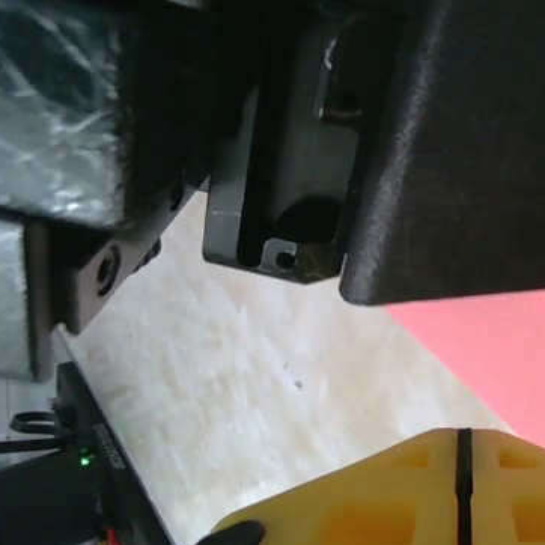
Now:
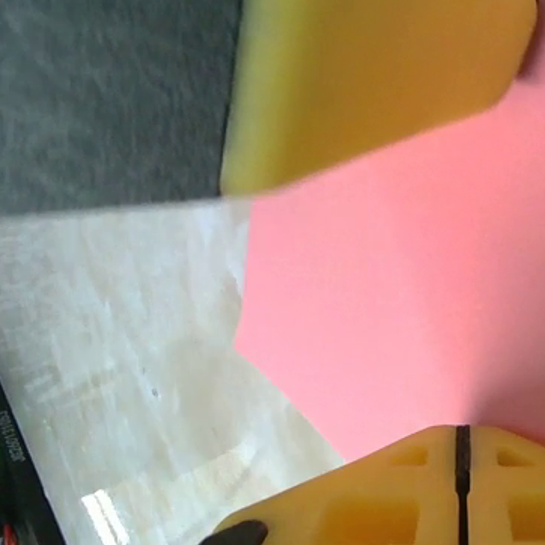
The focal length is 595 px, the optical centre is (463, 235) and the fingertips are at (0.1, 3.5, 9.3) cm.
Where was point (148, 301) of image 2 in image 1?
[294, 303]
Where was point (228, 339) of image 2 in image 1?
[389, 328]
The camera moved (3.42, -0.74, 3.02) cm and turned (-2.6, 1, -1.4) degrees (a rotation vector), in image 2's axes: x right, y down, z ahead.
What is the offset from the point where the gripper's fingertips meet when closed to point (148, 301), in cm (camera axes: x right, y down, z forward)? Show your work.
Match in image 1: (294, 303)
Lens distortion: small
Without the rotation = (294, 303) rotated by (2.6, -1, 1.4) degrees = (282, 272)
Shift in x = 282 − 148 = 134 px
Pixels from centre = 282 − 463 = -181 px
Depth = (focal length × move right − pixels from centre × move ahead) / shift = (595 × 3.42 − (-181) × 3.02) / 134 = (2034.9 − (-546.62)) / 134 = 2581.52 / 134 = 19.3 cm
Right of the camera ≈ -10.4 cm
Down from the camera ≈ 2.2 cm
Offset = (right, down, depth) − fingertips = (-10.4, 2.2, 19.3) − (0.1, 3.5, 9.3) = (-10.5, -1.3, 10.0) cm
If I closed now, would that point be between the fingertips? no
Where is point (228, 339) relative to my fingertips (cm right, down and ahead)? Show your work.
Match in image 1: (389, 328)
Lens distortion: small
Without the rotation = (389, 328) rotated by (2.6, -1, 1.4) degrees = (377, 299)
Shift in x = 377 − 228 = 149 px
Pixels from centre = 377 − 463 = -86 px
Depth = (focal length × move right − pixels from centre × move ahead) / shift = (595 × 3.42 − (-86) × 3.02) / 149 = (2034.9 − (-259.72)) / 149 = 2294.62 / 149 = 15.4 cm
Right of the camera = (x − centre x) × depth / focal length = (228 − 463) × 15.4 / 595 = -6.1 cm
Down from the camera = (y − centre y) × depth / focal length = (339 − 235) × 15.4 / 595 = 2.7 cm
Offset = (right, down, depth) − fingertips = (-6.1, 2.7, 15.4) − (0.1, 3.5, 9.3) = (-6.2, -0.8, 6.1) cm
If I closed now, would that point be between the fingertips? no
